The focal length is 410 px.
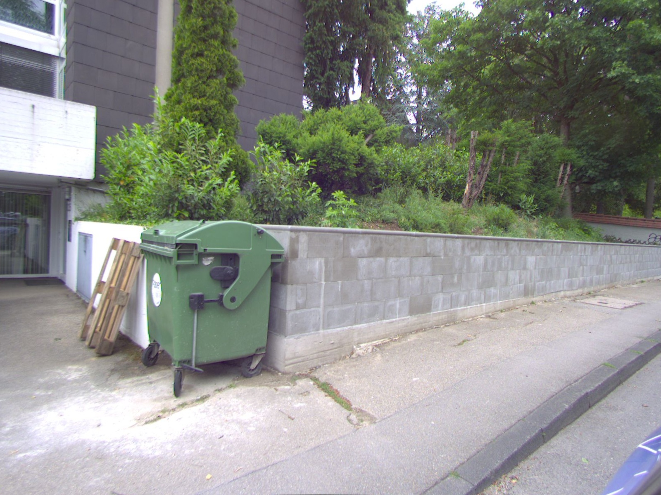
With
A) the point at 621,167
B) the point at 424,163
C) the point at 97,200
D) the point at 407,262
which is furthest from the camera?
the point at 621,167

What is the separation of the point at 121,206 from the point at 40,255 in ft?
13.5

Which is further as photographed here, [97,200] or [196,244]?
[97,200]

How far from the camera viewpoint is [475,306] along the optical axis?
21.1 ft

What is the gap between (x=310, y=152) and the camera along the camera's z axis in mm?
7144

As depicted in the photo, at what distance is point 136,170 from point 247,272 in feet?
6.45

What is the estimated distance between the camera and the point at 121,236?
5.33 meters

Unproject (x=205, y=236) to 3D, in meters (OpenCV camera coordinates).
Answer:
(-1.03, -0.09, 3.35)

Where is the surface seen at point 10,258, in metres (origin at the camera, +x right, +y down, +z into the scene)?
(-7.29, 0.25, 9.20)

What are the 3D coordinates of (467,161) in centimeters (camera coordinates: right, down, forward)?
(412, -249, 1241)

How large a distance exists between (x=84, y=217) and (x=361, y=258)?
18.3 ft

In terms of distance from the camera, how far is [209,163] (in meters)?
5.21

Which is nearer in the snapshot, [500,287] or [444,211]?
[500,287]

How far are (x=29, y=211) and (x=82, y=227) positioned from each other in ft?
11.3

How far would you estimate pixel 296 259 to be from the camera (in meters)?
4.09

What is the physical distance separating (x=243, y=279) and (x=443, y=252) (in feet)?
10.6

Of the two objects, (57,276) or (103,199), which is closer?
(103,199)

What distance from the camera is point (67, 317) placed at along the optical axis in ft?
18.7

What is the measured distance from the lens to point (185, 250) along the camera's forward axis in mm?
3324

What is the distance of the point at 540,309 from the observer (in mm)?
7238

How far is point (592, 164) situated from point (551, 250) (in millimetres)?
11929

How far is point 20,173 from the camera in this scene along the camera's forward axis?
23.4ft

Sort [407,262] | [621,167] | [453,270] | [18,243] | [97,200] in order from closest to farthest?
1. [407,262]
2. [453,270]
3. [97,200]
4. [18,243]
5. [621,167]
